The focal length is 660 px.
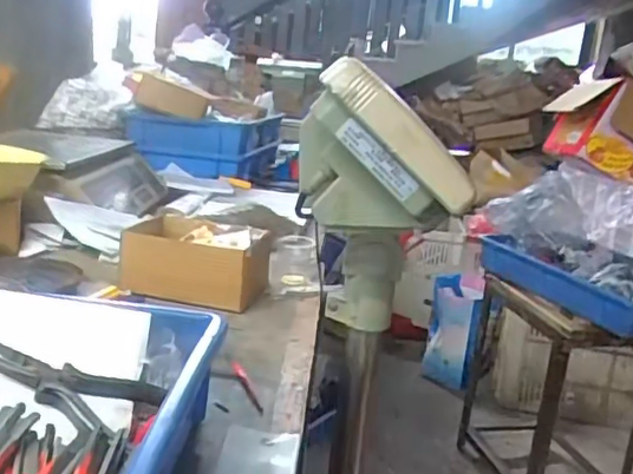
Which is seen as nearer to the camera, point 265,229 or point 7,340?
point 7,340

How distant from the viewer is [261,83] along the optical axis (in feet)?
8.25

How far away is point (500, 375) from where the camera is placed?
182.9cm

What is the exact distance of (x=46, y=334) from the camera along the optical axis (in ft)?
1.59

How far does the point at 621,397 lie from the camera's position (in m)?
1.78

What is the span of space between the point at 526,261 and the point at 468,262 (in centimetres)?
93.4

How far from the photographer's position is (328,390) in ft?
5.49

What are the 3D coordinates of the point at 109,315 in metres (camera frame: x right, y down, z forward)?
(-0.156, 0.059, 0.493)

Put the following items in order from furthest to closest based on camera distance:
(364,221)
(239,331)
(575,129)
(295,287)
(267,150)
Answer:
(575,129) > (267,150) > (295,287) > (239,331) > (364,221)

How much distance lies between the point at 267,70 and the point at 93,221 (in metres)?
1.68

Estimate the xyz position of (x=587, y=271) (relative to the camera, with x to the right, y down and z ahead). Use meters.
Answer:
(0.523, 0.067, 1.314)

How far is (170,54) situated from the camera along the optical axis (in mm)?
2037

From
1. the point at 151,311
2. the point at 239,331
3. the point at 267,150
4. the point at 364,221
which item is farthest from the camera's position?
the point at 267,150

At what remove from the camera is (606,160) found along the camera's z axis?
1788 millimetres

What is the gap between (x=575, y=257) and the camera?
150.0cm

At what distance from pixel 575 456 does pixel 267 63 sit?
5.348 ft

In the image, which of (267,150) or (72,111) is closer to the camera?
(72,111)

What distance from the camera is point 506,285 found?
1454 millimetres

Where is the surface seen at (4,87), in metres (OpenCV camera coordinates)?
(-0.533, -0.255, 1.098)

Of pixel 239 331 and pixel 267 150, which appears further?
pixel 267 150

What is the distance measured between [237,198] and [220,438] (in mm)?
815

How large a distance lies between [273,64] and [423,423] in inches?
55.35

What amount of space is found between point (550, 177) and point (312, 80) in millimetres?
1331
